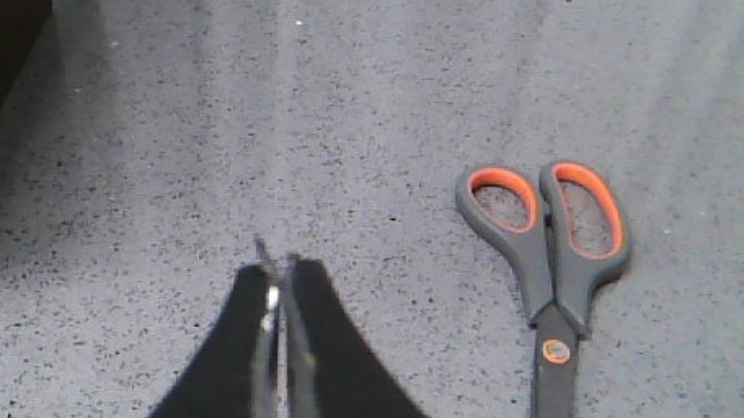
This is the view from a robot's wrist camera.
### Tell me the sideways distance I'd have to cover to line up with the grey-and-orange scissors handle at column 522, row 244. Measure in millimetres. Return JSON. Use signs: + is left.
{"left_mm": -112}

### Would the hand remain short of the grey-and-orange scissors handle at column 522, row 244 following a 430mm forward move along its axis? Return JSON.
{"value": false}

